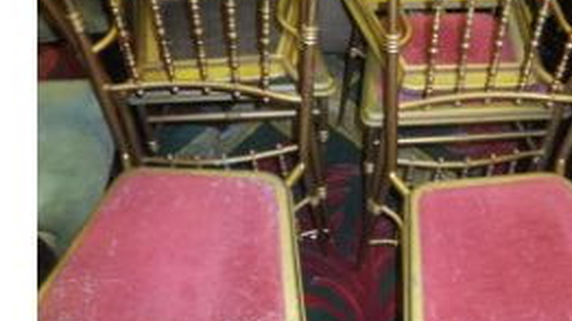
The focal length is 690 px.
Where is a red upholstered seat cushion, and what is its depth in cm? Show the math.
Position in the image: (175, 267)
Opposite edges: (40, 304), (287, 232)
Size in the image = √((287 - 40)² + (304 - 232)²) = 257 px
Physical size ≈ 32.4 cm
Distance = focal length × physical size / size in the image = 690 × 32.4 / 257 = 87.0 cm
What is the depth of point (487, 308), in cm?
84.4
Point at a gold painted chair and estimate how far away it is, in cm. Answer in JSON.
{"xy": [509, 226], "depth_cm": 92.1}
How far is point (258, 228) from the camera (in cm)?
91.6
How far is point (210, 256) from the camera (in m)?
0.879
